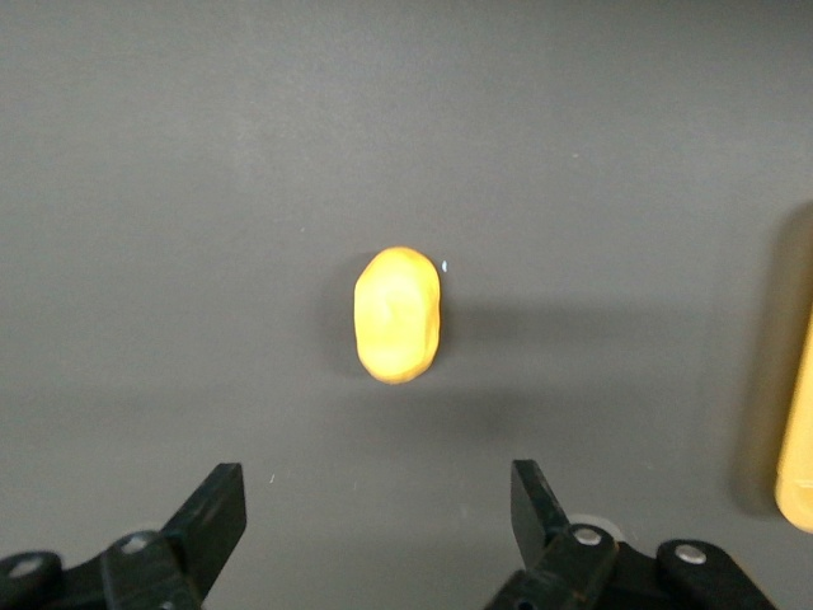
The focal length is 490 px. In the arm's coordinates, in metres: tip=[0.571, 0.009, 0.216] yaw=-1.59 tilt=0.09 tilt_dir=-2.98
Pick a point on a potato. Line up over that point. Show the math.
Potato: at (398, 314)
Going straight down, the gripper lands at: (391, 361)
Gap right in the image ~ 0.005 m
Gap up in the image ~ 0.031 m
Image right, in the arm's axes = (cos(yaw), sin(yaw)) = (cos(-1.59), sin(-1.59)) = (-0.019, -1.000)
Image up, in the arm's axes = (-sin(yaw), cos(yaw)) = (1.000, -0.019)
Move = gap right * image right + gap up * image up = 0.005 * (-0.019, -1.000) + 0.031 * (1.000, -0.019) = (0.031, -0.006) m
Goal = tip + move = (0.571, 0.009) + (0.031, -0.006) = (0.602, 0.003) m
Length of the move = sqrt(0.031**2 + (-0.006)**2) = 0.032 m
Lined up before moving (within 0.02 m)? 0.032 >= 0.02, so no
